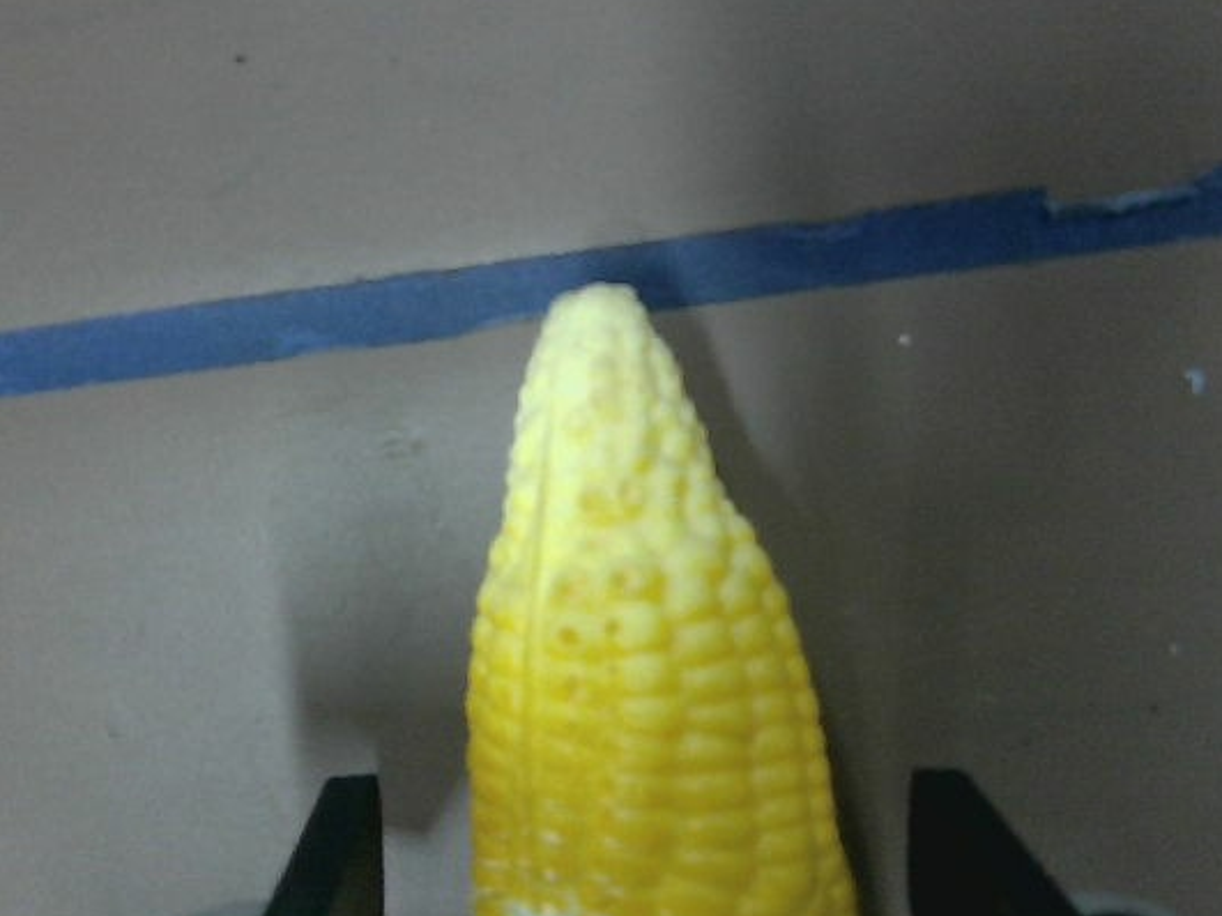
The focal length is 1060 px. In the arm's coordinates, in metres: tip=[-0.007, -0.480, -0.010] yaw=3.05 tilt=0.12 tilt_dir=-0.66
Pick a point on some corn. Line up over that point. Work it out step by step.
Corn: pixel (659, 845)
Spot straight below the gripper: (638, 816)
Gap right in the image ≈ 0.003 m
Gap up in the image ≈ 0.014 m (measured in the arm's xy plane; from this camera angle, the point appears below the landing spot)
Image right, in the arm's axes = (cos(yaw), sin(yaw)) = (cos(3.05), sin(3.05)) = (-0.996, 0.091)
Image up, in the arm's axes = (-sin(yaw), cos(yaw)) = (-0.091, -0.996)
Move = gap right × image right + gap up × image up = 0.003 × (-0.996, 0.091) + 0.014 × (-0.091, -0.996) = (-0.004, -0.014) m
Target = tip + move = (-0.007, -0.480) + (-0.004, -0.014) = (-0.011, -0.494) m
Distance to move = √((-0.004)² + (-0.014)²) = 0.015 m
Lined up already (within 0.02 m)? 0.015 < 0.02, so yes
